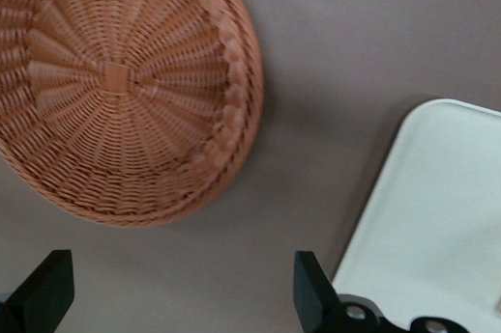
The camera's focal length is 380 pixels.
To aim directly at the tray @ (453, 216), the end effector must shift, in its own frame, down.
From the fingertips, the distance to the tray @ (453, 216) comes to 316 millimetres.
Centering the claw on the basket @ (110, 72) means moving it 91 millimetres left and 78 millimetres up.
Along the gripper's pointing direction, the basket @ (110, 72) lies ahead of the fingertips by 230 millimetres.
